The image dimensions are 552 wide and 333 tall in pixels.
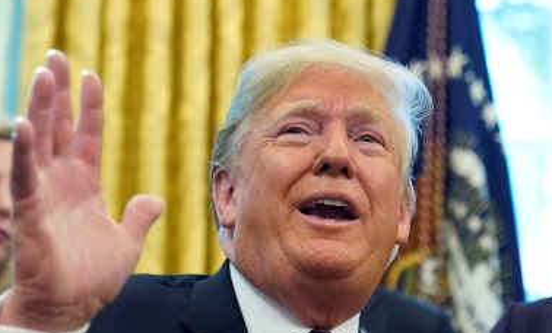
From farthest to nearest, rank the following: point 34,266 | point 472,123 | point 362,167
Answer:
point 472,123, point 362,167, point 34,266

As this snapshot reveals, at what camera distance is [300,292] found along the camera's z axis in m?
2.51

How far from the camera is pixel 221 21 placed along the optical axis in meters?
5.61

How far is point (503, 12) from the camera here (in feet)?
19.7

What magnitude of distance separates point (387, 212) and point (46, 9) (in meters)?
3.05

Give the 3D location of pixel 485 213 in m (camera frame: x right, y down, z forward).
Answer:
(0.69, 0.16, 5.46)

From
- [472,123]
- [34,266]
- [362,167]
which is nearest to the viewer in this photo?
[34,266]

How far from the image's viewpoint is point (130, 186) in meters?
5.50

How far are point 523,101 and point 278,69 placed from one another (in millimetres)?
3363

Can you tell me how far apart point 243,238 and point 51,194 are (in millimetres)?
610

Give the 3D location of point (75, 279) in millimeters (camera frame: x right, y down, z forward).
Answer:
(-236, 133, 1973)

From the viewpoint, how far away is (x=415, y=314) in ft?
12.9

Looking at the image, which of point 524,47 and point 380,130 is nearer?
point 380,130

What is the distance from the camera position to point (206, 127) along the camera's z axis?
218 inches

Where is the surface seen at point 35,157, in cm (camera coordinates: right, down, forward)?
(-29, -1, 201)

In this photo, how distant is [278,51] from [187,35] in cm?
287

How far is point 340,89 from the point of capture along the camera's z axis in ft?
8.89

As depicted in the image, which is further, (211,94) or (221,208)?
(211,94)

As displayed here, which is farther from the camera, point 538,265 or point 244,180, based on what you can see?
point 538,265

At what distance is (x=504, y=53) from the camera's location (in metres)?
5.97

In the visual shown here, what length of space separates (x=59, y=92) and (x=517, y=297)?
3.54 meters

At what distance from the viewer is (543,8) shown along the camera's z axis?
237 inches

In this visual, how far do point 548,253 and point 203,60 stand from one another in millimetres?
1372
